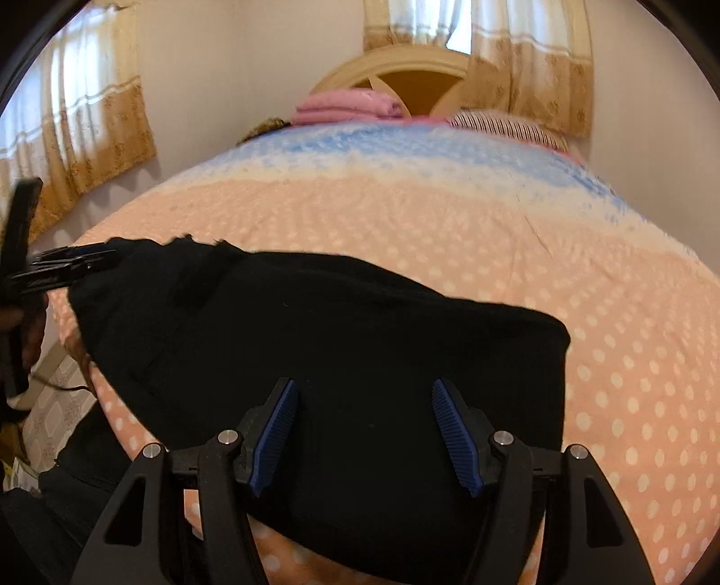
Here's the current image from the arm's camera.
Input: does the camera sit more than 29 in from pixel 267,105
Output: Yes
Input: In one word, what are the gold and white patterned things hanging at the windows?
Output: Curtains
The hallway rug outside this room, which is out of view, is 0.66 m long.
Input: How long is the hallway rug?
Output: The hallway rug is 0.66 m long.
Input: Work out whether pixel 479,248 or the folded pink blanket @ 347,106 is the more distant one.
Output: The folded pink blanket @ 347,106
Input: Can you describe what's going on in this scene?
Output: A black garment or cloth lies across a large bed with a peach polka-dot and blue cover, in a room with pale walls. Black gripper jaws with blue pads are in the foreground, and another black device is held by a hand at the left edge. Pillows and pink bedding sit near a wooden headboard at the back.
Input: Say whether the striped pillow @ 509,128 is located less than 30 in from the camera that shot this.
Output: No
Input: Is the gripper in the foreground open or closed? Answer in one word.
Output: Open
